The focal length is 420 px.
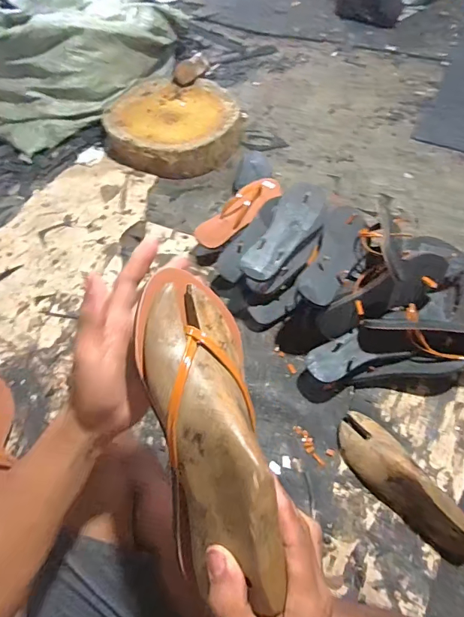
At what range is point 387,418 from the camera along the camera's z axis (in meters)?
0.721

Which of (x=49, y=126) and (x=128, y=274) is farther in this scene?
(x=49, y=126)

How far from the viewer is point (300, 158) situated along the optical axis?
1.126 m

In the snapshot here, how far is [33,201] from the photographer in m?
1.052

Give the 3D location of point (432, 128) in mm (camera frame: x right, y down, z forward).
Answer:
(563, -505, 1185)

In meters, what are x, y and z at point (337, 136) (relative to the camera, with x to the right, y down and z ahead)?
(0.295, -0.481, 1.179)

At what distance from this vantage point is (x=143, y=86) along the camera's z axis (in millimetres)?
1240

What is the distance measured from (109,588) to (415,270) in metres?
0.641

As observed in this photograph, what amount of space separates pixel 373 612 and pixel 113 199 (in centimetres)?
96.3

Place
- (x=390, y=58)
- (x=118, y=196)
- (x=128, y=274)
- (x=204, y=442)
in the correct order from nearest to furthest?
1. (x=204, y=442)
2. (x=128, y=274)
3. (x=118, y=196)
4. (x=390, y=58)

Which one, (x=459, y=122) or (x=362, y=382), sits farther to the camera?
(x=459, y=122)

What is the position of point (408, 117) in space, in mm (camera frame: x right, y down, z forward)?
(513, -554, 1223)

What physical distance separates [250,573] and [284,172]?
99.6 cm

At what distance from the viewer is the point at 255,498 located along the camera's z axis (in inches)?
10.63

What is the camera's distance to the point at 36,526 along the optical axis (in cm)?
33.8

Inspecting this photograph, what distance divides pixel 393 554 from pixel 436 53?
4.891 ft

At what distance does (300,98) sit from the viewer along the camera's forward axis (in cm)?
127.7

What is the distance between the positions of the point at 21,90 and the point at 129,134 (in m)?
0.322

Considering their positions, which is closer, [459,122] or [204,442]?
[204,442]

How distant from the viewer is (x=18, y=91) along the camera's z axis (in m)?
1.123

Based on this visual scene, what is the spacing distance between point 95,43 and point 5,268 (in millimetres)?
643

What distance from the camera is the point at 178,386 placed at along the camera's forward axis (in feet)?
1.022

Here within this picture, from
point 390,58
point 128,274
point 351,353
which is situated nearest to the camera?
point 128,274
